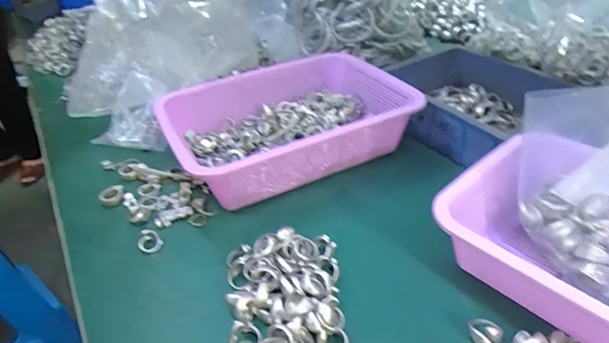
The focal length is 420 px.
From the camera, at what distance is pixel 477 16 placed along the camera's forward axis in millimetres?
884

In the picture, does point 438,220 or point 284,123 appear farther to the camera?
point 284,123

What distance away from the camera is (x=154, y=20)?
0.618 m

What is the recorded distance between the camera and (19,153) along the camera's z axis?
1864mm

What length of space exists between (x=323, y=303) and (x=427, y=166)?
0.274m

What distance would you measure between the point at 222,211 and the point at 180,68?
0.334m

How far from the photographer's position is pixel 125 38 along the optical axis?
710mm

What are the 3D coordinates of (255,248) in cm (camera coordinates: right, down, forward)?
(-4.8, 7.6, 40.8)

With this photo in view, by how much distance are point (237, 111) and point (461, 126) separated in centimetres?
33.4

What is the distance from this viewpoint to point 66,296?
1.321 m

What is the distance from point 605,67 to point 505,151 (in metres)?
0.215

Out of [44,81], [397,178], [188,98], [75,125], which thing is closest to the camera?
[397,178]

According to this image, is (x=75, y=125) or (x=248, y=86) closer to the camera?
(x=248, y=86)

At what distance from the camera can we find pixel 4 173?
1776mm

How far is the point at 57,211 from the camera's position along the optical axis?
507mm

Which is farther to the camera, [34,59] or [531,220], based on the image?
[34,59]

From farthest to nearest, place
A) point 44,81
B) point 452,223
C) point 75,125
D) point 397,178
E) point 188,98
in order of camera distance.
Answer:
1. point 44,81
2. point 75,125
3. point 188,98
4. point 397,178
5. point 452,223

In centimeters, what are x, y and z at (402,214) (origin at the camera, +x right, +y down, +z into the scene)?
(11.2, 5.0, 47.6)

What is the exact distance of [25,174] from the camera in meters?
1.763

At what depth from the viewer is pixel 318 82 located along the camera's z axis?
674mm

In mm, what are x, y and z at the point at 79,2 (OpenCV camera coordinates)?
(-645, -483, 1191)

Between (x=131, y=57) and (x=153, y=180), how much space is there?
0.253 m

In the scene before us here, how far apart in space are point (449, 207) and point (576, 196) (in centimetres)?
11.6
